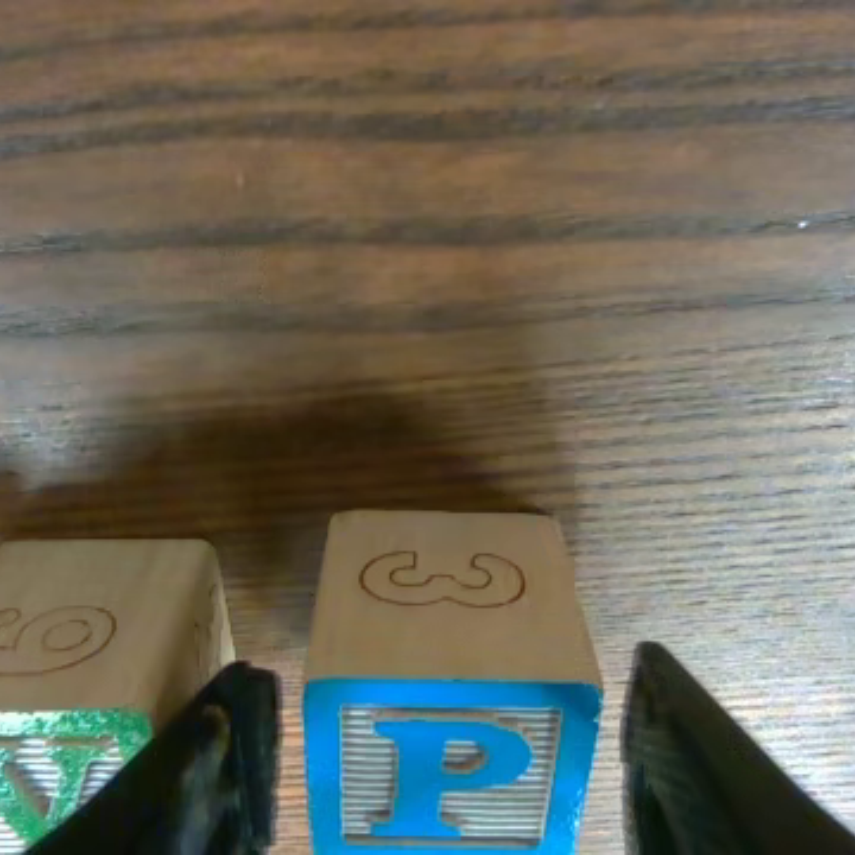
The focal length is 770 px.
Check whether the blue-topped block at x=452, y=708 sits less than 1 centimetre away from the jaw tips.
no

